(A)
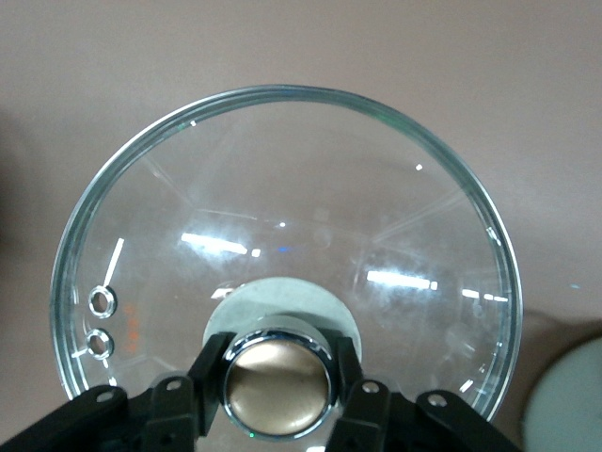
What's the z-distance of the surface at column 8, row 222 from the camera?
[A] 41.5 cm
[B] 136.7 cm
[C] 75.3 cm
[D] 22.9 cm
A
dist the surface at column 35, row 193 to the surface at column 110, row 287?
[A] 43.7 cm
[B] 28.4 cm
B
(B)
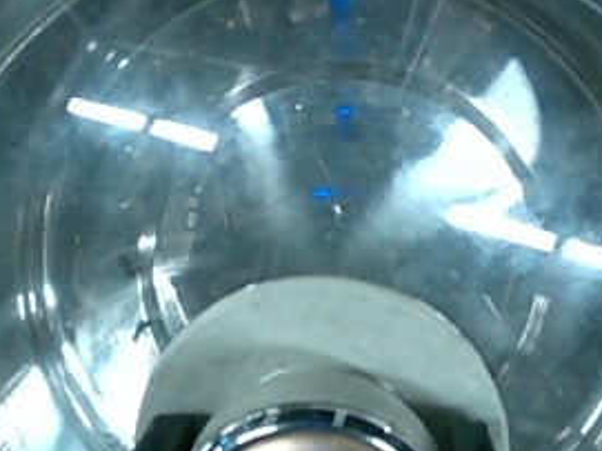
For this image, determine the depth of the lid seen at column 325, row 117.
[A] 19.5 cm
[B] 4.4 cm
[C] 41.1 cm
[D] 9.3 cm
A
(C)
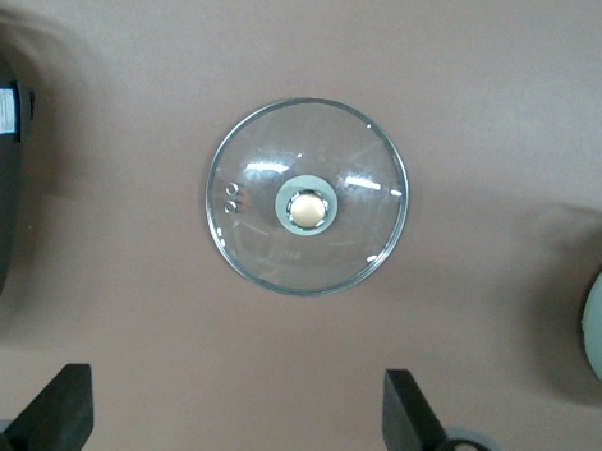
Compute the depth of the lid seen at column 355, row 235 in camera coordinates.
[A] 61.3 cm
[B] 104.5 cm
A
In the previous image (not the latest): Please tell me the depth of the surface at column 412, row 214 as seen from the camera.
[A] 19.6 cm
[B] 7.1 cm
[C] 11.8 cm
A
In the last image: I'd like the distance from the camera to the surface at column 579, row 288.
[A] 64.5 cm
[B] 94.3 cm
A
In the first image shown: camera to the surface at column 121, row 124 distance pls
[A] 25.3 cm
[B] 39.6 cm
B
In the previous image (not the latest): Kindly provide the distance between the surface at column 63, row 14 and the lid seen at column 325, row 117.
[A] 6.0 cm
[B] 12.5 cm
A
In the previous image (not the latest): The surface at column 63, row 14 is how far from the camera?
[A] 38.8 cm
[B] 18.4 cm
B
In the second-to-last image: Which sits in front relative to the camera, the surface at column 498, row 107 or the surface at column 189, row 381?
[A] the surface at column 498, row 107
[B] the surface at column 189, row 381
B
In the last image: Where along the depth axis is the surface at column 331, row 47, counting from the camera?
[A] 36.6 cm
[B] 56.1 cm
B
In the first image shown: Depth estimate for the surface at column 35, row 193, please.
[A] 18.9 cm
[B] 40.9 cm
B
